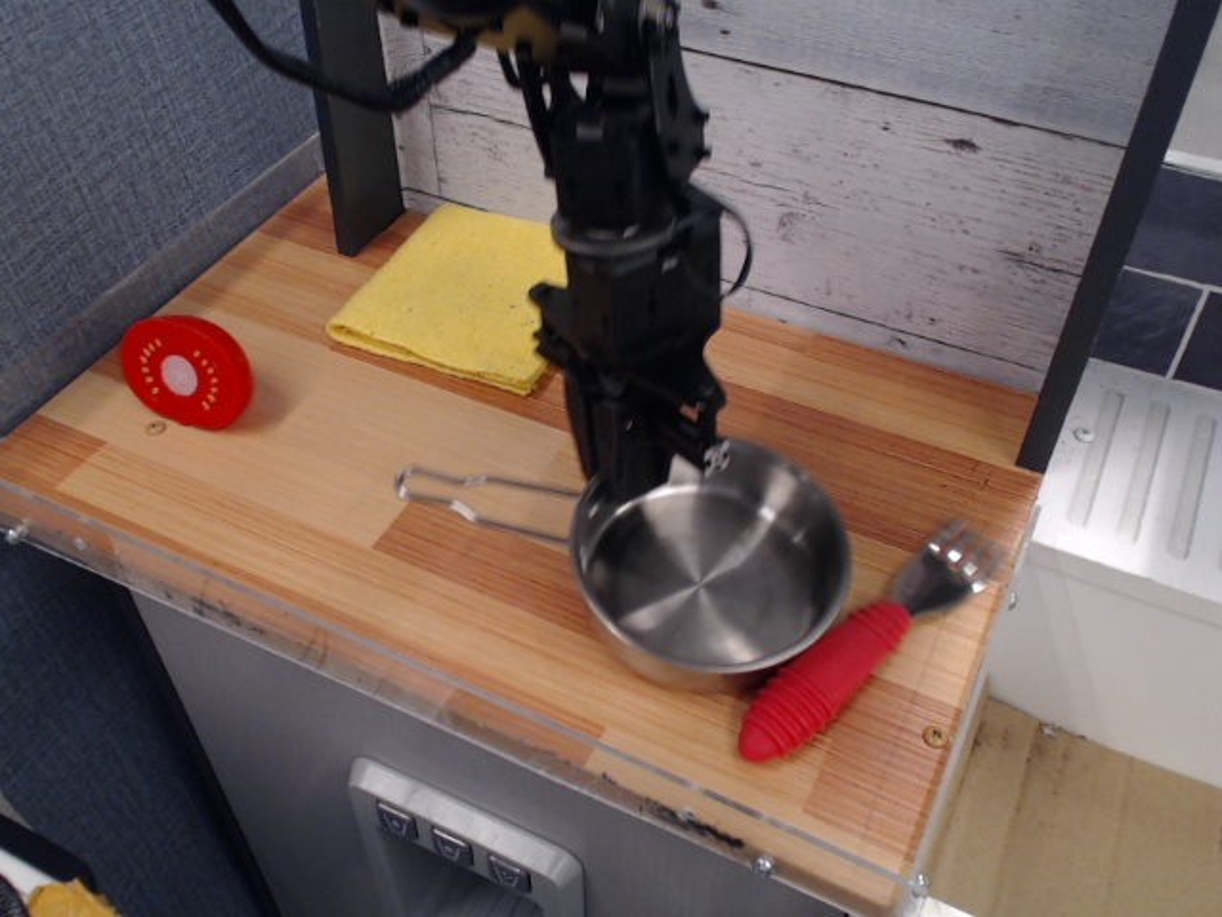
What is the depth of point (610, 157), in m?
0.35
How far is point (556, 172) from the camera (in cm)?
36.2
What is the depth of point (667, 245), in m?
0.38
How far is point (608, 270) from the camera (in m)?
0.37
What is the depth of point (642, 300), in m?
0.38
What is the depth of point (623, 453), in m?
0.41
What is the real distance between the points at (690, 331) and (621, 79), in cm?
8.6
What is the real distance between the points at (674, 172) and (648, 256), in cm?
2.9
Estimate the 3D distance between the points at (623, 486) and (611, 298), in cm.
7.5
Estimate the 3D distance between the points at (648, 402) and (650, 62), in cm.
11.6
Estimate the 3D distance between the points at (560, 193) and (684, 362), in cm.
6.8
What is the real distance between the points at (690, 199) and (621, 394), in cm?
6.9
